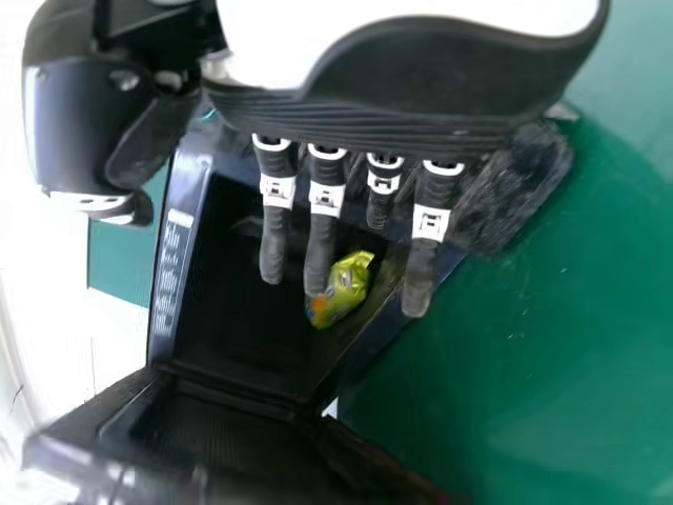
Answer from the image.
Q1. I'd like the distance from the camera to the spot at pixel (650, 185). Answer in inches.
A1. About 7.1 in.

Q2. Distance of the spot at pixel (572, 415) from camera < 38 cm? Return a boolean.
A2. True

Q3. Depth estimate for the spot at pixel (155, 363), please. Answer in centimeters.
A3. About 45.2 cm.

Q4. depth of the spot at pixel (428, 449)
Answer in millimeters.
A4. About 292 mm.

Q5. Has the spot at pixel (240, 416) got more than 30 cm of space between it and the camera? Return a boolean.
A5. True

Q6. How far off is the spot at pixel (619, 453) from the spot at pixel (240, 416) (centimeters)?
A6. About 42.9 cm.

